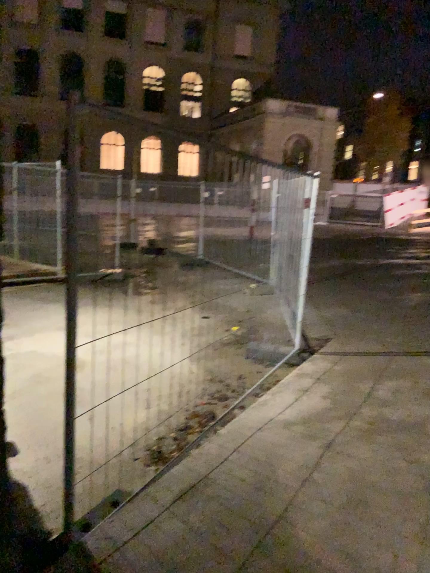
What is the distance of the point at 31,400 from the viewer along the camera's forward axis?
3721 millimetres

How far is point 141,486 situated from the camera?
2412mm

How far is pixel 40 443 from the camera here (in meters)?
3.13

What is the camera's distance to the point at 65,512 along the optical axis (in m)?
1.99

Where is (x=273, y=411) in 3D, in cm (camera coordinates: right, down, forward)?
(43, 96, 347)

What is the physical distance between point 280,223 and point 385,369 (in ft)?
6.10

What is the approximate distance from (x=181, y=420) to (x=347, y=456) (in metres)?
1.14

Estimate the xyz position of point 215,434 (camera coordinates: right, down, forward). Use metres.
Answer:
(0.01, 0.98, 3.05)

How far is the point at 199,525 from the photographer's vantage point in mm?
2074

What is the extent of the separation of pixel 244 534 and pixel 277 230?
2615 millimetres

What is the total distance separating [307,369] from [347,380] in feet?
1.37

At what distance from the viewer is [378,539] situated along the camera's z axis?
212 centimetres

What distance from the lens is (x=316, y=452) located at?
288cm

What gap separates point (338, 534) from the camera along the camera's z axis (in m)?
2.12

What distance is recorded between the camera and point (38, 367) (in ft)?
14.3

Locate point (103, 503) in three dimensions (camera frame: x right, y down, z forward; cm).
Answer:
(-53, 107, 229)

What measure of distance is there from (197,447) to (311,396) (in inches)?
52.8
